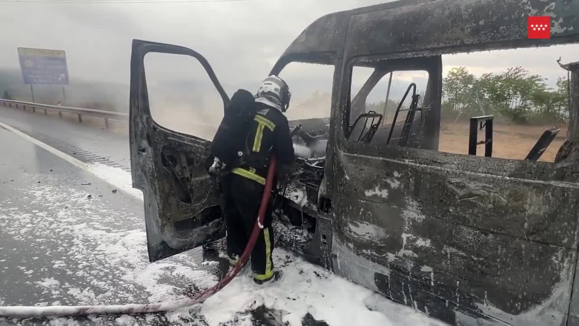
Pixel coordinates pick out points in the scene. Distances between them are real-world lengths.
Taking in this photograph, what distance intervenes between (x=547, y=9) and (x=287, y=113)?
2789 mm

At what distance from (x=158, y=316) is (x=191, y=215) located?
853mm

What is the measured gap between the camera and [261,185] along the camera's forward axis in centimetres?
291

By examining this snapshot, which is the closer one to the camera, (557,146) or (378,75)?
(557,146)

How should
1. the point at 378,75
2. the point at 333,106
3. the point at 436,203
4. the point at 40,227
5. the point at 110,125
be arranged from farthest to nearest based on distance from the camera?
the point at 110,125 → the point at 40,227 → the point at 378,75 → the point at 333,106 → the point at 436,203

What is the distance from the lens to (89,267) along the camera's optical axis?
11.3 feet

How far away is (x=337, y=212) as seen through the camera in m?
2.56

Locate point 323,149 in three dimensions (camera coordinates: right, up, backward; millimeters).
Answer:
(341, 137, -3465)

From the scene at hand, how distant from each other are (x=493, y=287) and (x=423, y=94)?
166cm

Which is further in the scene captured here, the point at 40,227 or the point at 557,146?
the point at 40,227

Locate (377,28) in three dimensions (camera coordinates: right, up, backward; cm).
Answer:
(57, 87, -225)

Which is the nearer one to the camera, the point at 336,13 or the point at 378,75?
the point at 336,13

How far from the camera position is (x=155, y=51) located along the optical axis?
2848mm

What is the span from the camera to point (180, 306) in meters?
2.71

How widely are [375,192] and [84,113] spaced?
679 inches

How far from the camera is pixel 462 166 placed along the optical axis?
1.94 m

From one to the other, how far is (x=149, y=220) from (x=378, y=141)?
1940 millimetres

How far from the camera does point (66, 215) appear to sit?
4.80m

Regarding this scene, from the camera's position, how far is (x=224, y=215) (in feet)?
10.7

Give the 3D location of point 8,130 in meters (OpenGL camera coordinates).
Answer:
(-11.13, 1.27, -13.77)

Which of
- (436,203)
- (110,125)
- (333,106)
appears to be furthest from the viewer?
(110,125)

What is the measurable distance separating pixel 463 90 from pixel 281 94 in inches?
54.6

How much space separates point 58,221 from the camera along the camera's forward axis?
459cm
